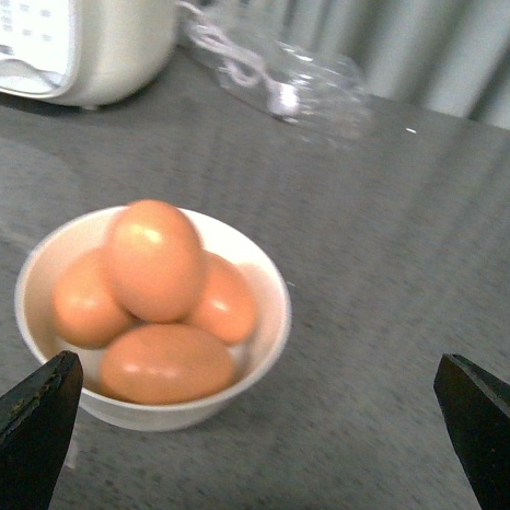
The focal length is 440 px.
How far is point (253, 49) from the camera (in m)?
0.50
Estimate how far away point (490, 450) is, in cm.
8.3
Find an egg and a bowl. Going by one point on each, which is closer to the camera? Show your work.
Egg: at (157, 363), depth: about 16.8 cm
Bowl: at (81, 234), depth: about 21.2 cm
Depths: 16.8 < 21.2
Closer to the camera: egg
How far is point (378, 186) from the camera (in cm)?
39.2
